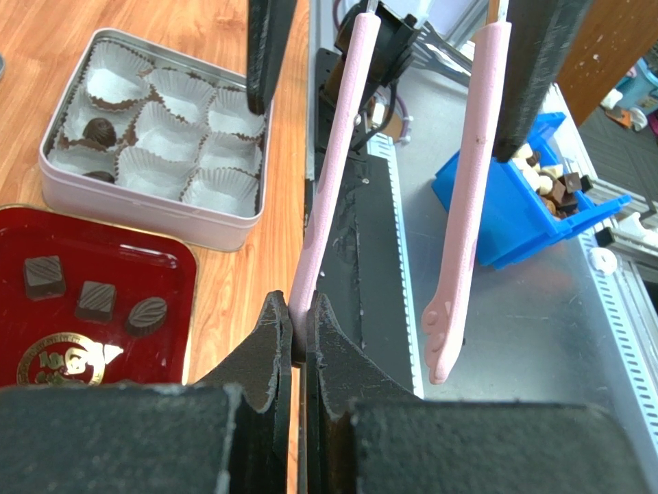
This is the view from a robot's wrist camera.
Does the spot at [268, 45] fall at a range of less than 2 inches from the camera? no
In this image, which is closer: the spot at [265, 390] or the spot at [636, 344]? the spot at [265, 390]
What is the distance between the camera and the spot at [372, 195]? 21.4 inches
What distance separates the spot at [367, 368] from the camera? 3.4 inches
